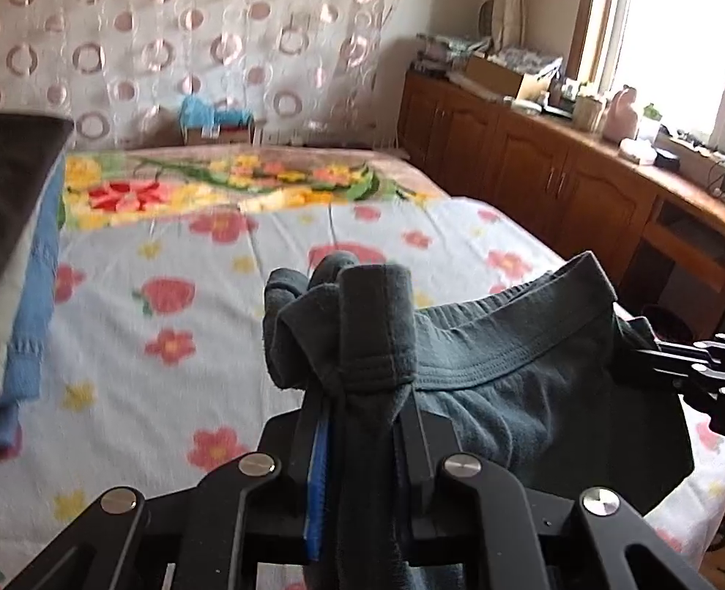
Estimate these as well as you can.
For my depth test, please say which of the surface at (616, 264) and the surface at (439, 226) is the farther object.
The surface at (616, 264)
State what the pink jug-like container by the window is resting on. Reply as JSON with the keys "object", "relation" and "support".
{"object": "pink jug-like container", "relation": "on", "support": "wooden counter"}
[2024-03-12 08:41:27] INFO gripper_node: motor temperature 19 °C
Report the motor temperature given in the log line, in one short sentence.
The logged motor temperature is 19 °C.
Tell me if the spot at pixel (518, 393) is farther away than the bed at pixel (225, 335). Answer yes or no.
No
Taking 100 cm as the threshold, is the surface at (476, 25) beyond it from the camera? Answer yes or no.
Yes
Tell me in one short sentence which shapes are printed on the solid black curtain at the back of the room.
The curtain isn't solid black; it is pale and printed with circles and rings.
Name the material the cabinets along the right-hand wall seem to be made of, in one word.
Wood
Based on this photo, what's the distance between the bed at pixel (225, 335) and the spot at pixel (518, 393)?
21.2 cm
